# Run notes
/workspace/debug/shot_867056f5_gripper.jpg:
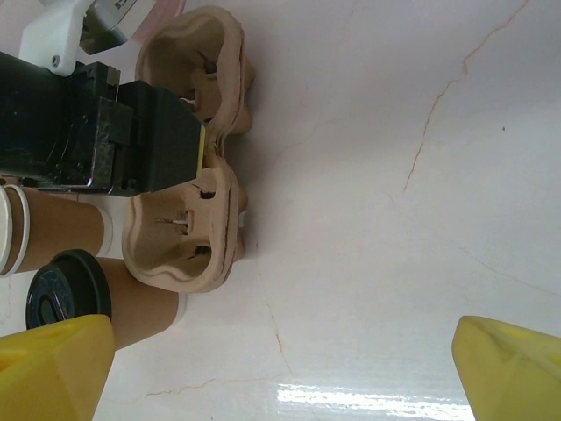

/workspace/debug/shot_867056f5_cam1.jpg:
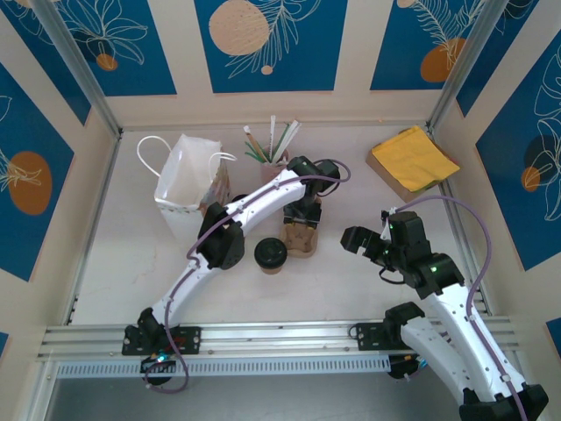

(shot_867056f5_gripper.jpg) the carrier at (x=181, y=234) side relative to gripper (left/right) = Left.
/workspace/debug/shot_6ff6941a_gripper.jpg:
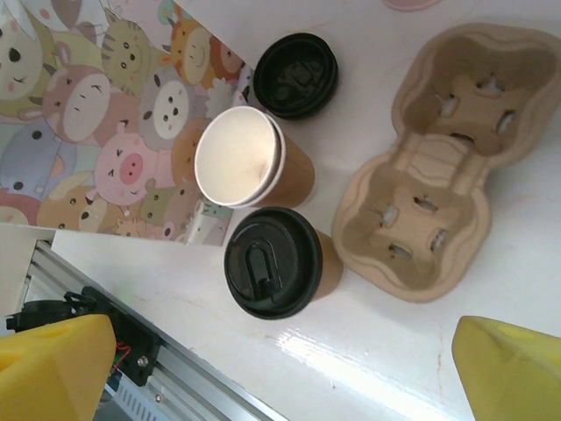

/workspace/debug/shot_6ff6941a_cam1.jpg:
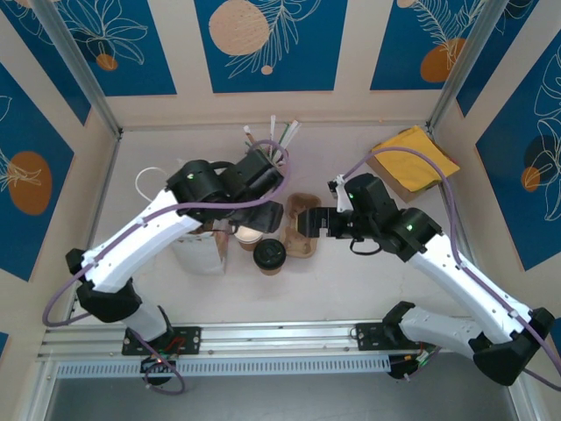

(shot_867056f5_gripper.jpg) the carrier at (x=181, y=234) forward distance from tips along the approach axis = 0.190 m.
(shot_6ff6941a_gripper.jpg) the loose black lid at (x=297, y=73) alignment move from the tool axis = 0.016 m right; 0.037 m up.
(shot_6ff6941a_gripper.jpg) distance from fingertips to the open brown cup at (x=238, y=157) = 0.273 m.
